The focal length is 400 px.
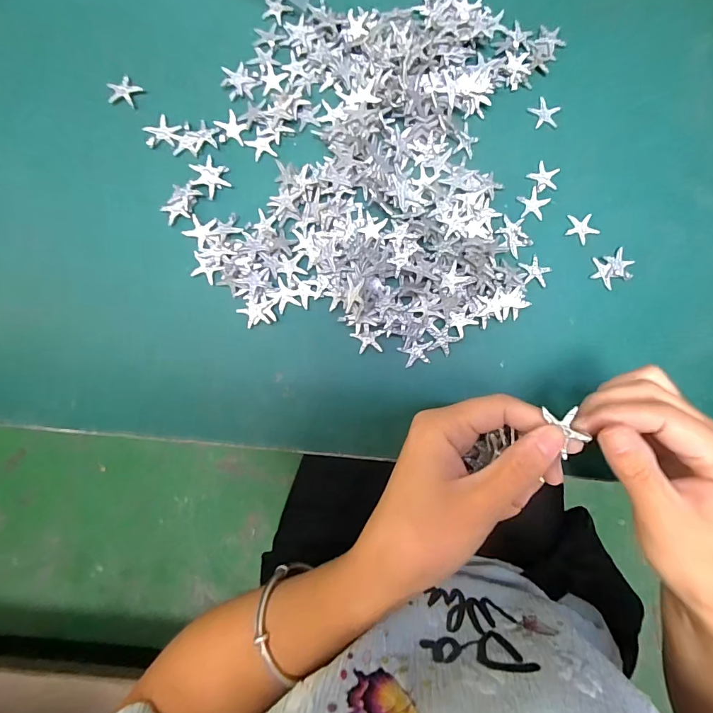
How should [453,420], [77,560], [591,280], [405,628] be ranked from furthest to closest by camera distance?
[77,560], [591,280], [405,628], [453,420]

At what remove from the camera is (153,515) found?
100.7 cm

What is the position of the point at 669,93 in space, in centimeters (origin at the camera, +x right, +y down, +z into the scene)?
(24.3, -20.5, 27.7)

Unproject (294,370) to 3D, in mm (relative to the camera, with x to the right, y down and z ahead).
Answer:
(-41, 8, 283)

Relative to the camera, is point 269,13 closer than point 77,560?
Yes

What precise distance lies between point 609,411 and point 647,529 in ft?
0.185

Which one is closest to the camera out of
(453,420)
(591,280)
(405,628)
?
(453,420)

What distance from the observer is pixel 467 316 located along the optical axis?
271 mm

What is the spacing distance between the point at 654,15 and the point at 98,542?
1.316 metres

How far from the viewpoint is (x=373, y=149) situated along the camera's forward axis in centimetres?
27.0

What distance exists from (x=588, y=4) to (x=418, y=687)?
472 mm

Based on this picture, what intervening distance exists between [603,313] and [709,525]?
15.2 cm

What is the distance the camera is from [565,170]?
10.88 inches

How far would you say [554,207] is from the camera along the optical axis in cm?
27.6

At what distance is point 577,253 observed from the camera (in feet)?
0.902

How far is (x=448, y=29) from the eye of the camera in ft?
0.871

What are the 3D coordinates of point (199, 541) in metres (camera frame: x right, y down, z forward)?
(-0.370, 0.439, 1.049)

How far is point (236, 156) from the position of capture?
287 mm

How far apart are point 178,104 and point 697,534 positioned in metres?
0.397

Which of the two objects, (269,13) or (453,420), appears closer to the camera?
(453,420)

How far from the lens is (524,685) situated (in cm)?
19.7

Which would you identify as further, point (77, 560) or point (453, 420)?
point (77, 560)

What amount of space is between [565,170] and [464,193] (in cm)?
8.0
